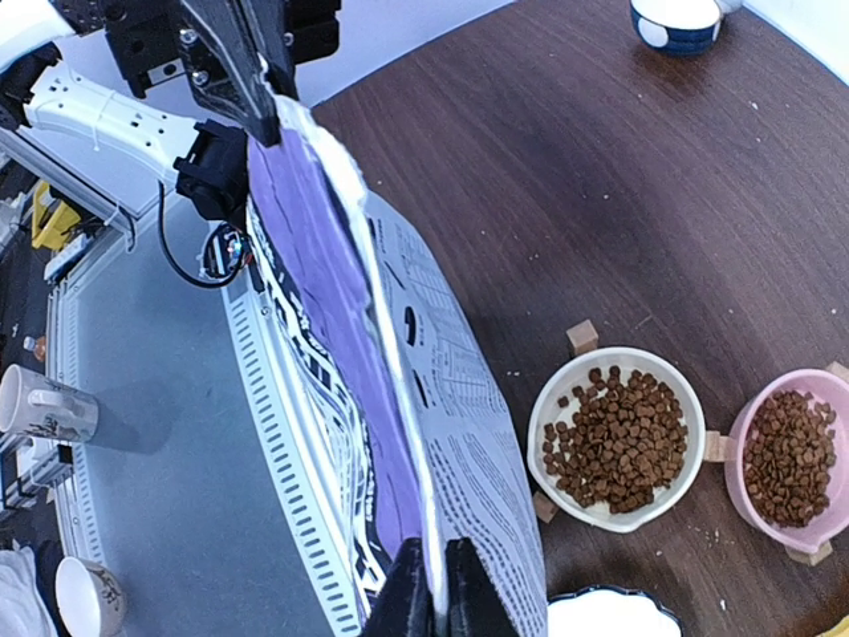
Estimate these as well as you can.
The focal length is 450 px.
Input: What lateral offset separates the pink bowl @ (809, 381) from the gripper's fingertips? I need it in centimetres. Tell me briefly.
Output: My estimate is 28.3 cm to the right.
Input: How far forward until the jaws are level with the pink bowl? I need it in centimetres. Tell me briefly.
Output: I'd say 15.1 cm.
